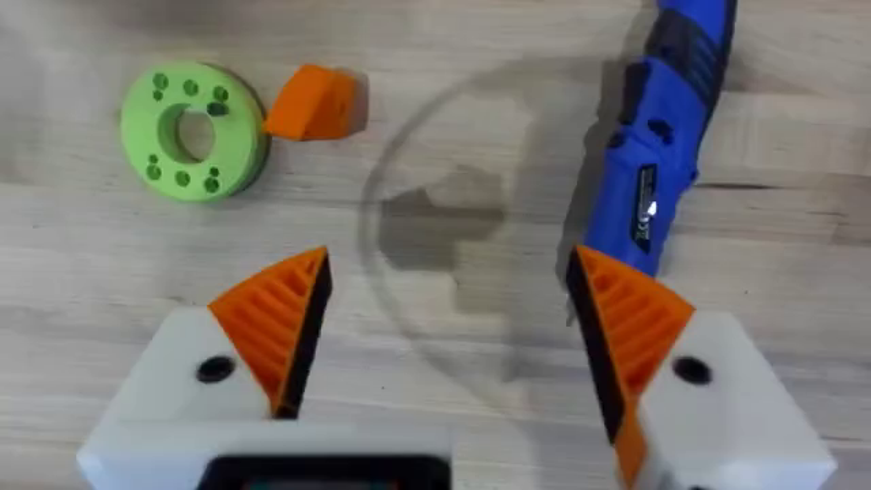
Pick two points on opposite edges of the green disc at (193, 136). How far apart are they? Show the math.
Physical size ~ 8.5 cm
Edges: (193, 63), (193, 200)
Size in pixels = 200 - 63 = 137 px
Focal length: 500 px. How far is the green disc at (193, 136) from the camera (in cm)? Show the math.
Depth = focal length * physical size / size in pixels = 500 * 8.5 / 137 = 31.0 cm
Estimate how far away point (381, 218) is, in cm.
34.0
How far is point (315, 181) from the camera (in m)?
0.34
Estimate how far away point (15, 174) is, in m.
0.35
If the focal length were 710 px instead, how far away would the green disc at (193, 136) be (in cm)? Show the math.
Depth = focal length * physical size / size in pixels = 710 * 8.5 / 137 = 44.1 cm
